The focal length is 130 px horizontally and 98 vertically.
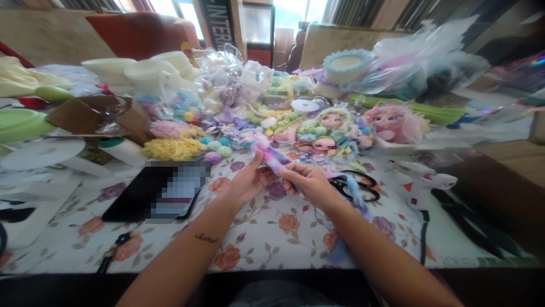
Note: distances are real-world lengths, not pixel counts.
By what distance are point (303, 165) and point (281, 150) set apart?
15.6 centimetres

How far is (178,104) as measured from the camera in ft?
1.138

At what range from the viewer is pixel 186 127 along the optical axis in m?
0.352

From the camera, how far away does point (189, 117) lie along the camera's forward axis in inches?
14.06

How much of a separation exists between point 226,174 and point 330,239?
0.878ft

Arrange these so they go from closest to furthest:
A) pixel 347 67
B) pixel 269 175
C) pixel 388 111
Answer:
1. pixel 269 175
2. pixel 388 111
3. pixel 347 67

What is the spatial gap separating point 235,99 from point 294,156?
357 millimetres

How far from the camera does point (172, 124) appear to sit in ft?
1.041

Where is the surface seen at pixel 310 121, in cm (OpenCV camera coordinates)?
(10.2, -12.7, 38.4)

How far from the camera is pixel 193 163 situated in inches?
15.66

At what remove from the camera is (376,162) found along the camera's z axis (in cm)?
39.2

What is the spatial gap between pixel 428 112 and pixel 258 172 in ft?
1.797

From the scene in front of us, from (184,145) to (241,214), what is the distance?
0.239m

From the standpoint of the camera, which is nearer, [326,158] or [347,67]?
[326,158]

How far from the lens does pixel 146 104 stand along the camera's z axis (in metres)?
0.339

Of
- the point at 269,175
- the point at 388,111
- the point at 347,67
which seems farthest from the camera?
the point at 347,67

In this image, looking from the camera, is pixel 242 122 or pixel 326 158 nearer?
pixel 326 158

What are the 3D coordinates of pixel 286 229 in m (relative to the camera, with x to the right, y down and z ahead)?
(0.022, 0.182, 0.245)

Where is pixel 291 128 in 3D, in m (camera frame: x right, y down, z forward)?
(0.046, -0.100, 0.387)

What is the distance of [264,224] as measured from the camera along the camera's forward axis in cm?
24.8

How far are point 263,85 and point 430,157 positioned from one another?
57.5 centimetres

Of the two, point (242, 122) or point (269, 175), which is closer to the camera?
point (269, 175)

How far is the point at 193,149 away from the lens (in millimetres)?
323
